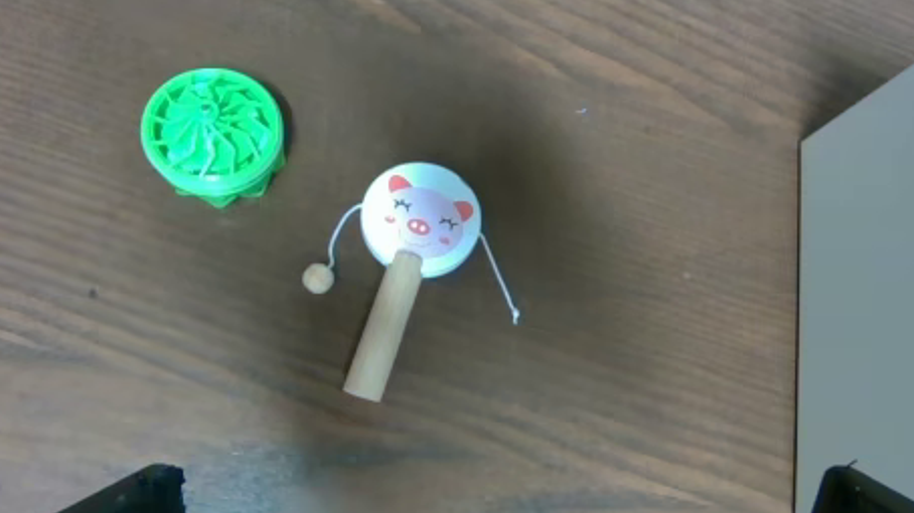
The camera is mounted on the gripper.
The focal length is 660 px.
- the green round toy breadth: 5cm.
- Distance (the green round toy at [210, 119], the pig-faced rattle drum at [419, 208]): 9cm.
